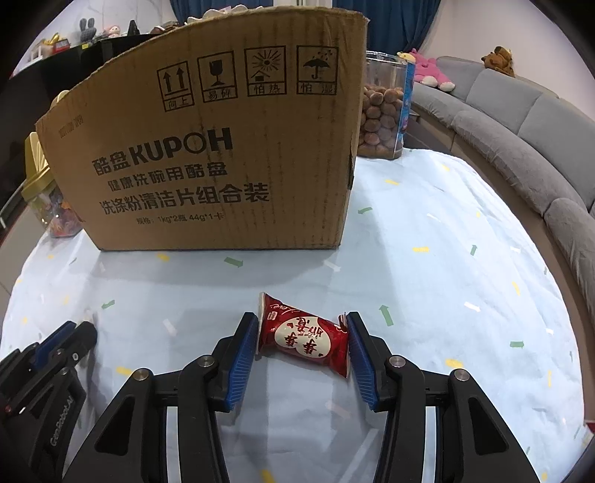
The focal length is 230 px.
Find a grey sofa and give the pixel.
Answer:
[521, 123]

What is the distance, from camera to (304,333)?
0.104 metres

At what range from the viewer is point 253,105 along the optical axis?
85 mm

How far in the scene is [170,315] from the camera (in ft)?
0.428

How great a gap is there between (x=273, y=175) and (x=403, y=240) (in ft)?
0.383

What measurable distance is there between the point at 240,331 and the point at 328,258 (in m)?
0.088

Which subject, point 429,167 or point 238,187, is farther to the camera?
point 429,167

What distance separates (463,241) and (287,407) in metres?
0.195

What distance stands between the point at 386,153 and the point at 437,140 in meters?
0.225

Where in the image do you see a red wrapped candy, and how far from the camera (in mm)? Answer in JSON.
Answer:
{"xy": [303, 334], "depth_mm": 103}

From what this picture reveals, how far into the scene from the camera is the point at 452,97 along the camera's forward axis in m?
1.122

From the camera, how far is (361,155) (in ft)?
0.878

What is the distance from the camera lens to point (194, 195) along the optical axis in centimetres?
12.3

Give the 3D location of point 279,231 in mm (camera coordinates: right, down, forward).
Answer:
(-14, -16, 149)

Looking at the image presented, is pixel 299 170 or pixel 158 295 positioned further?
pixel 158 295

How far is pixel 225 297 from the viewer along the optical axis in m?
0.141

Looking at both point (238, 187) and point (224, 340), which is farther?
point (238, 187)

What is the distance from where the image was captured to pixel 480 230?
182mm

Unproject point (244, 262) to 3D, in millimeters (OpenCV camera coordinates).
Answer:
(-40, 5, 159)
